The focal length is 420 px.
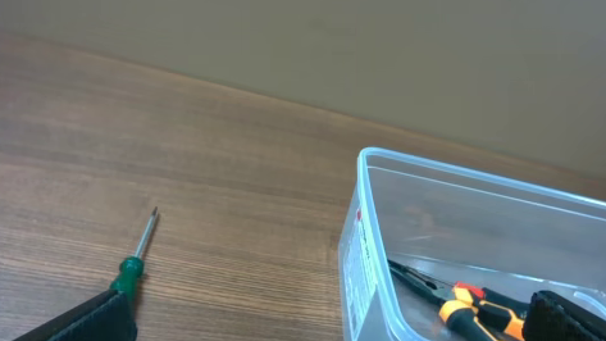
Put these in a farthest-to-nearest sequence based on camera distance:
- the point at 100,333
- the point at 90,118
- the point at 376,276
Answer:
the point at 90,118 > the point at 376,276 > the point at 100,333

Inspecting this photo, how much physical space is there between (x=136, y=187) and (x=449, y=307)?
28.0cm

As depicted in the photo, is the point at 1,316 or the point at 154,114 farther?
the point at 154,114

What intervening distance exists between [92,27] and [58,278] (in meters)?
0.41

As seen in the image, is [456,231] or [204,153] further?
[204,153]

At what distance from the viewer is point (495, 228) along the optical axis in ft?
1.22

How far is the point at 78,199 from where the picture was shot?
0.35 meters

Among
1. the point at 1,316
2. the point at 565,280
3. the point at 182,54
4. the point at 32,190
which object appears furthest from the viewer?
the point at 182,54

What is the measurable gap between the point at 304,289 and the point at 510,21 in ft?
1.53

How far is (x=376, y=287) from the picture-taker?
21.3 centimetres

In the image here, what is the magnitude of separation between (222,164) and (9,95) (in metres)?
0.23

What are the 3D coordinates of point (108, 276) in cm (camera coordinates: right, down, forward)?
(-13.2, 7.2, 29.2)

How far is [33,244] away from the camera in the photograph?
0.30 meters

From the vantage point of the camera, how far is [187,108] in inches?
20.38

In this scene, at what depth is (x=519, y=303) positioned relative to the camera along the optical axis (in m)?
0.34

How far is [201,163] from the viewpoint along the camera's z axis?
1.405 ft

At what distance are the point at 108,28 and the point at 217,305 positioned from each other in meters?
0.45

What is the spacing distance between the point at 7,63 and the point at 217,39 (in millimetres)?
243

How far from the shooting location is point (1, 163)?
1.176 ft

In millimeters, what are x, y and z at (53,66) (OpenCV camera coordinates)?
(-302, -127, 522)

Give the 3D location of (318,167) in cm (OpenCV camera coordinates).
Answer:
(1.8, -0.4, 47.8)

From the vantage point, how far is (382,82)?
600mm
